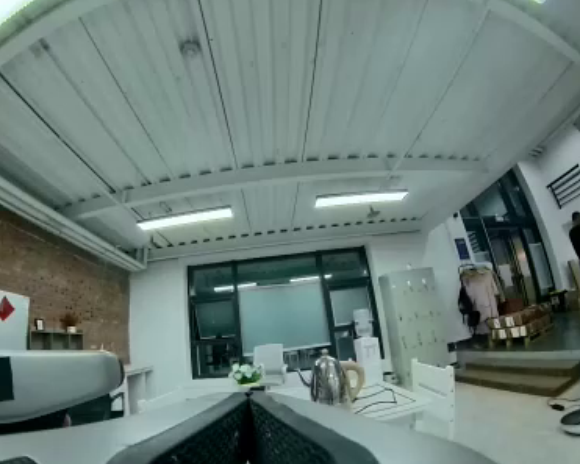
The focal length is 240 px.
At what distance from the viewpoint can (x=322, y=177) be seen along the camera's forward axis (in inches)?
105.24

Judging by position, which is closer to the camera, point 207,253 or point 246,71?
point 246,71

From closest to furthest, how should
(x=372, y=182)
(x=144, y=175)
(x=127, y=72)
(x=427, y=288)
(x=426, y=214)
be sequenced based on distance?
(x=127, y=72)
(x=144, y=175)
(x=372, y=182)
(x=427, y=288)
(x=426, y=214)

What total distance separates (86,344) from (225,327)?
7.836ft

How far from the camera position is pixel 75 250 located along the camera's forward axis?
2535mm

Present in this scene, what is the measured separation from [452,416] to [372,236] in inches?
162.05

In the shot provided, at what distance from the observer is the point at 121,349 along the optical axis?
9.914ft

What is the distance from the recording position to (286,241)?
434.0 cm

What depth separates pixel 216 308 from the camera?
411.8cm

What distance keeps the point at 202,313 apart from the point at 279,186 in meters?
2.78

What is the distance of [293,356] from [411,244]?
320.8 cm

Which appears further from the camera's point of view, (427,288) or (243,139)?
(427,288)

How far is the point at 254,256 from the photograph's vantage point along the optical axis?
4.50 meters

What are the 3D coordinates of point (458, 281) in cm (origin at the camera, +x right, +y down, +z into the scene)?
(344.2, 87.5, 429.5)

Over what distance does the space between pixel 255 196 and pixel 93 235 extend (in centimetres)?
232.9

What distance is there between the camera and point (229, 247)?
419.8cm

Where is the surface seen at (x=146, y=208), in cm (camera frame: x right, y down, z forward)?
(-194.3, -38.3, 287.3)

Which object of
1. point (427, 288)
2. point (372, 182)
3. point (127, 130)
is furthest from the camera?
point (427, 288)

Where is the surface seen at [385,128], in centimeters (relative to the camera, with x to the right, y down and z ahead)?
(99.8, -108.1, 239.5)

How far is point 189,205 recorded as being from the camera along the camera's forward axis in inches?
120.50

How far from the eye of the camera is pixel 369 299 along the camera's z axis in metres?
4.36

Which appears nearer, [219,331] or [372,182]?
[372,182]

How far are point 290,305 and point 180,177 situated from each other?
9.609 ft
